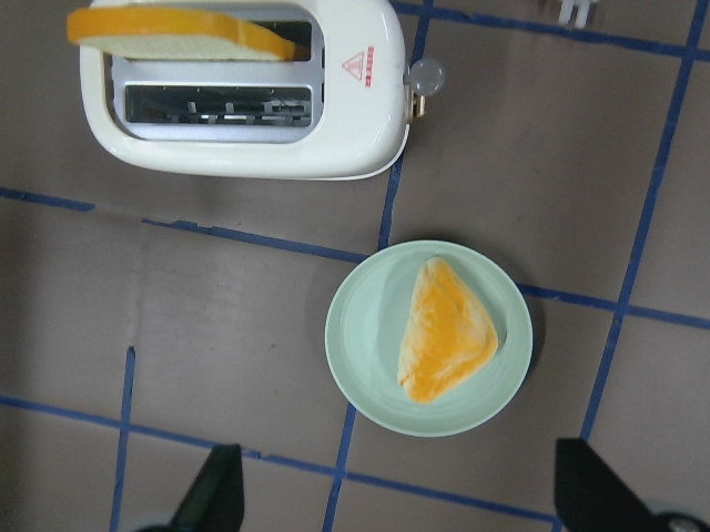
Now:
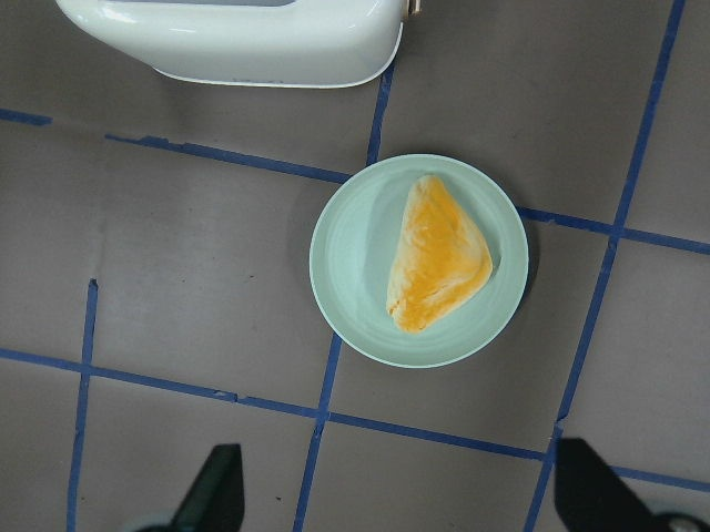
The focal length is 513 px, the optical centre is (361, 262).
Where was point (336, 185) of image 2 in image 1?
[350, 265]
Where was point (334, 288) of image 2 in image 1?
[349, 360]
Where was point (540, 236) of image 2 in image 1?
[546, 313]
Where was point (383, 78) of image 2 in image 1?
[393, 168]
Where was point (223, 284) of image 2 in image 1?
[247, 353]
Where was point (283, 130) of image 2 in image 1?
[301, 214]
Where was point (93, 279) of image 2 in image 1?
[131, 347]
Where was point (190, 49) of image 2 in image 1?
[211, 174]
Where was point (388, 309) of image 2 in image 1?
[399, 381]
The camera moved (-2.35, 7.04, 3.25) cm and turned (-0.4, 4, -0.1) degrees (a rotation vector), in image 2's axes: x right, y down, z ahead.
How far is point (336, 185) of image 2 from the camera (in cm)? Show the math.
Match in image 1: (350, 265)
Lens distortion: small
With the camera's turn undone = (350, 265) rotated by (0.4, -4, 0.1) degrees = (314, 261)
Parallax in y = 261 - 185 = 76 px
Pixels from centre = 261 - 262 = -1 px
Depth = (focal length · move down - pixels from centre · move ahead) / parallax = (513 · 7.04 - (-1) · 3.25) / 76 = (3611.52 - (-3.25)) / 76 = 3614.77 / 76 = 47.6 cm
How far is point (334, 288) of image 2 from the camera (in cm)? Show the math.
Match in image 1: (349, 360)
Lens distortion: small
With the camera's turn undone = (349, 360) rotated by (0.4, -4, 0.1) degrees = (313, 357)
Parallax in y = 357 - 288 = 69 px
Pixels from centre = 357 - 262 = 95 px
Depth = (focal length · move down - pixels from centre · move ahead) / parallax = (513 · 7.04 - 95 · 3.25) / 69 = (3611.52 - 308.75) / 69 = 3302.77 / 69 = 47.9 cm
